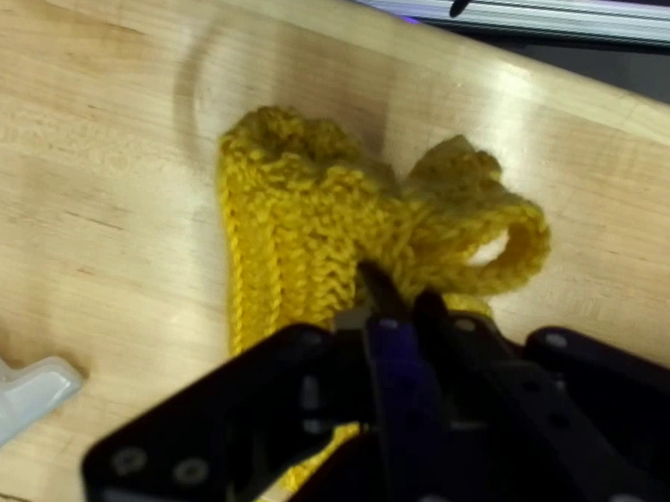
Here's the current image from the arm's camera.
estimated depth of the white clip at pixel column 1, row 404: 11.5 inches
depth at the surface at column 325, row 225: 7.0 inches
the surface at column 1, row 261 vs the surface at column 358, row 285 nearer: The surface at column 358, row 285
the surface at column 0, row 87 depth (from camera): 11.0 inches
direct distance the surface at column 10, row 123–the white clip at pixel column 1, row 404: 6.0 inches
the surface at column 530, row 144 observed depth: 11.9 inches
